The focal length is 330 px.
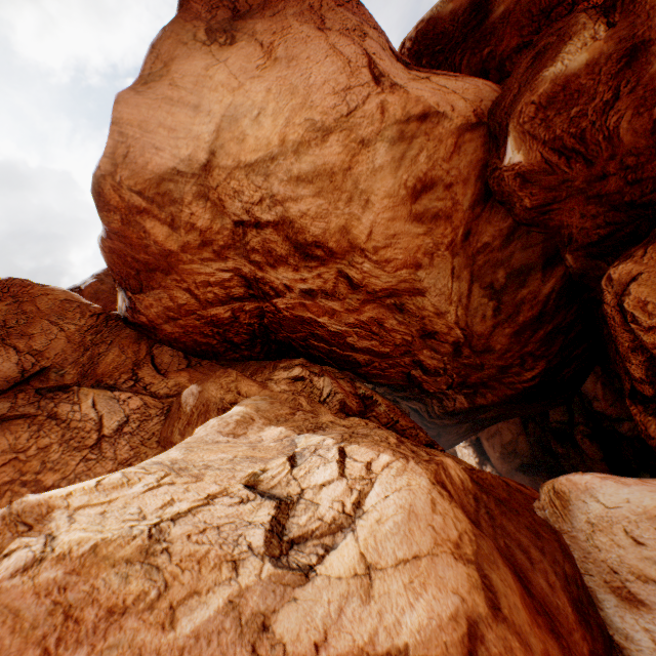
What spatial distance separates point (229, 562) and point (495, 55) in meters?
29.8

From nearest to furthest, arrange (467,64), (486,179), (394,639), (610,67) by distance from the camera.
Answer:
(394,639) → (610,67) → (486,179) → (467,64)

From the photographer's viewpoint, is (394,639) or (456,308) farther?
(456,308)

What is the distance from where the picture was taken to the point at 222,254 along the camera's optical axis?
14.2 m

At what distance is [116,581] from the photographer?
13.3 ft

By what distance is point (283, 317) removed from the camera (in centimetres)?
1623

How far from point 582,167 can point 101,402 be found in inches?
790

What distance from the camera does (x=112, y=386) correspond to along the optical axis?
1535cm

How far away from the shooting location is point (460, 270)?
1291 cm

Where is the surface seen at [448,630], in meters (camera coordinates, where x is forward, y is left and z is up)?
(4.04, -1.48, -3.73)

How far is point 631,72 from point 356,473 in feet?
41.7

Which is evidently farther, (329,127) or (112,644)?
(329,127)

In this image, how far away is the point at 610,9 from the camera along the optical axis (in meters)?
8.80

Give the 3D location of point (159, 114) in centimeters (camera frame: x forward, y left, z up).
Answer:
(1185, 609, 772)

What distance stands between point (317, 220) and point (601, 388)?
22.7 m

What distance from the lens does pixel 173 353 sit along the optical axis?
63.6ft

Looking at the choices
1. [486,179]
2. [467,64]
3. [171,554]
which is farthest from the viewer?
[467,64]

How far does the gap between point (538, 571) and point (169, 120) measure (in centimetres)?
1611

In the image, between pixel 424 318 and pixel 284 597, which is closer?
pixel 284 597

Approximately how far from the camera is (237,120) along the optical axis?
37.6 feet

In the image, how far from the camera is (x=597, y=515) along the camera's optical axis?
5.46m

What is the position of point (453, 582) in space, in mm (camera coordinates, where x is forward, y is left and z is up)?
(4535, -1736, -3522)

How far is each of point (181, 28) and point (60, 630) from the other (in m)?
17.9
